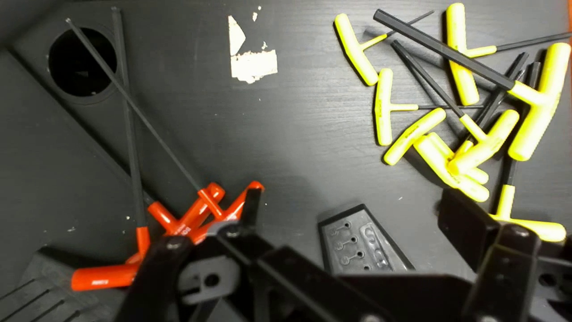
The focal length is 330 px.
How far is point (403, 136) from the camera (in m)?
0.348
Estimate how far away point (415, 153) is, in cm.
36.0
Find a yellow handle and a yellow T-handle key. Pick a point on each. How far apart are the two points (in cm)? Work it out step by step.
Yellow handle: pixel (434, 117), depth ≈ 34.5 cm
Yellow T-handle key: pixel (386, 106), depth ≈ 34.5 cm
Gap in the image plane ≈ 5.1 cm
Depth gap = 34.5 − 34.5 = 0.0 cm
Straight-line distance = √(gap in the image plane² + depth gap²) = √(5.1² + 0.0²) = 5.1 cm
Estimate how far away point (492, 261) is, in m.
0.092
